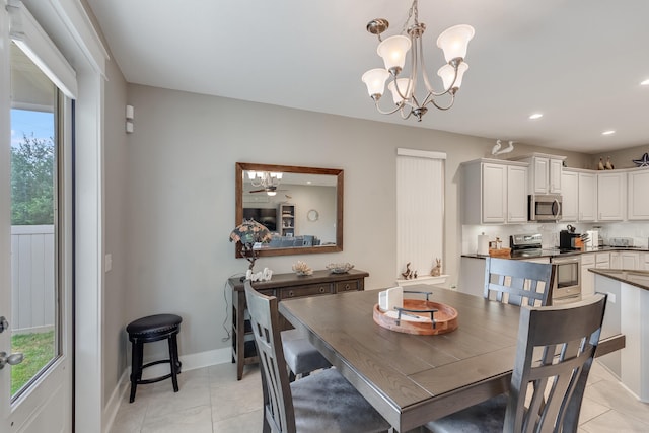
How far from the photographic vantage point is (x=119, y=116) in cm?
243

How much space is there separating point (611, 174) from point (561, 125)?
7.76 ft

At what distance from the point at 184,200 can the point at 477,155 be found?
4.14 metres

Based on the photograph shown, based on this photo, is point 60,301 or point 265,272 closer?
point 60,301

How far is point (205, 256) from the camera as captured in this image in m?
3.00

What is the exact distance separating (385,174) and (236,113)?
77.5 inches

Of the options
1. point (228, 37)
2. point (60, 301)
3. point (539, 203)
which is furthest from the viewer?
point (539, 203)

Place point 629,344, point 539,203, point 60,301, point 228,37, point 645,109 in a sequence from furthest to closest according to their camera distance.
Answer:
1. point 539,203
2. point 645,109
3. point 629,344
4. point 228,37
5. point 60,301

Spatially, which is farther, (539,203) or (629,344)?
(539,203)

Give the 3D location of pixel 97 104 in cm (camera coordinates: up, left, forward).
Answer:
(70, 141, 188)

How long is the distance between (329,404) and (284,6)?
217cm

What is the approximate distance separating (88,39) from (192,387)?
8.58 feet

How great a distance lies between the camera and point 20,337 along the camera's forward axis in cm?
134

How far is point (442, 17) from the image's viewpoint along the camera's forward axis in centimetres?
186

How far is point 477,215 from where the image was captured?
4285 millimetres

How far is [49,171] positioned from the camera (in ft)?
5.31

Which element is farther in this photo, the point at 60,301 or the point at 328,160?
the point at 328,160

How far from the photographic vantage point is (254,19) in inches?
74.9

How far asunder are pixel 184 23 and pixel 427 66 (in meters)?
1.81

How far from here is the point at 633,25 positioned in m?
1.94

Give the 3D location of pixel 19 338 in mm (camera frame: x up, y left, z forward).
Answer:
(-538, 1348, 1336)

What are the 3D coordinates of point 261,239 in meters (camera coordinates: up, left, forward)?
(-0.23, 0.62, 2.95)

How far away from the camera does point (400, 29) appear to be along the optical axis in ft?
6.59
